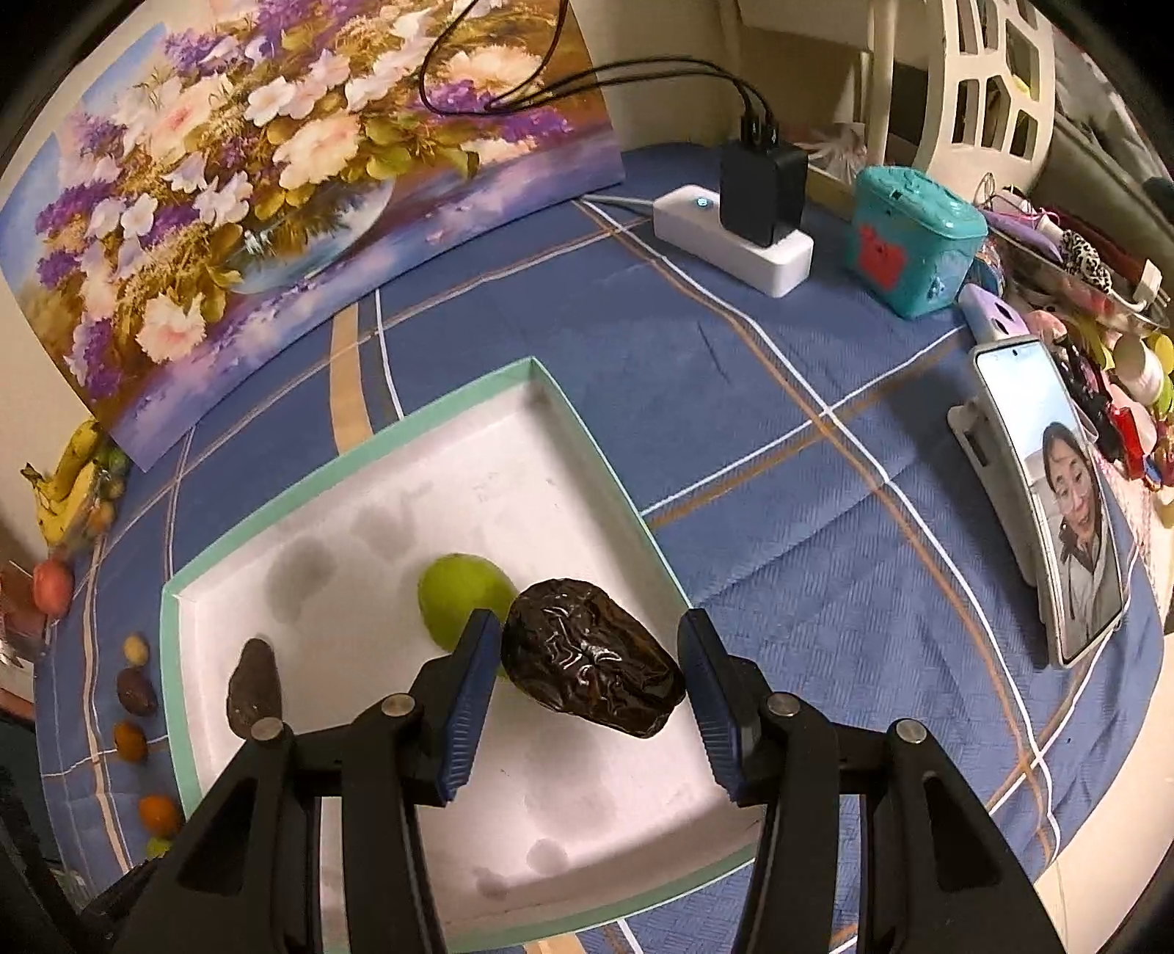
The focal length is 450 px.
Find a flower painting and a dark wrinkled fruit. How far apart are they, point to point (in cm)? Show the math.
Flower painting: pixel (294, 184), depth ≈ 23.2 cm
Dark wrinkled fruit: pixel (599, 676), depth ≈ 10.6 cm
Difference in the image plane ≈ 37.6 cm
Depth difference = 23.2 − 10.6 = 12.6 cm
Total distance = √(difference in the image plane² + depth difference²) = √(37.6² + 12.6²) = 39.7 cm
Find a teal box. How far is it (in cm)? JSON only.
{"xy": [914, 235], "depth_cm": 17.4}
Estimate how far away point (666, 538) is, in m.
0.19
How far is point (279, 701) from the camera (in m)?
0.17
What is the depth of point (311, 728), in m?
0.17
